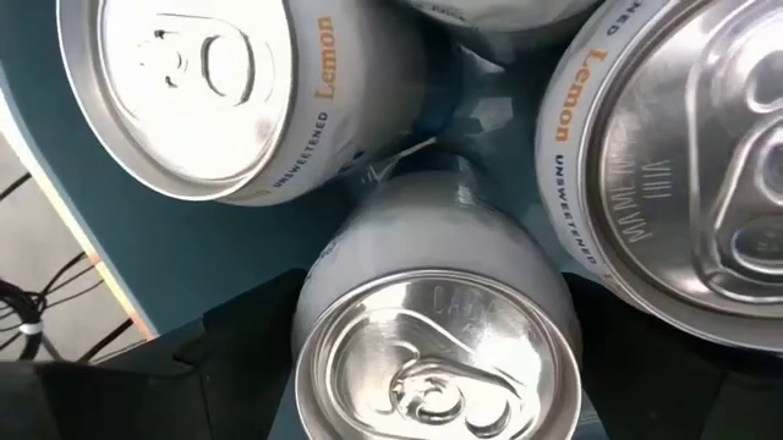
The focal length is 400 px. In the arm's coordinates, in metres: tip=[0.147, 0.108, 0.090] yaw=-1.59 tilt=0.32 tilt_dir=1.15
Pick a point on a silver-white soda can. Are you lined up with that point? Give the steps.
Silver-white soda can: at (436, 355)
Going straight down, the gripper lands at: (431, 292)
Offset right in the image ≈ 0.009 m
Offset up in the image ≈ 0.003 m
Image right, in the arm's axes = (cos(yaw), sin(yaw)) = (cos(-1.59), sin(-1.59)) = (-0.019, -1.000)
Image up, in the arm's axes = (-sin(yaw), cos(yaw)) = (1.000, -0.019)
Move = offset right · image right + offset up · image up = 0.009 · (-0.019, -1.000) + 0.003 · (1.000, -0.019) = (0.003, -0.009) m
New position = tip + move = (0.147, 0.108) + (0.003, -0.009) = (0.150, 0.099) m
Length of the move = √(0.003² + (-0.009)²) = 0.009 m
Lined up (within 0.02 m)? 0.009 < 0.02, so yes
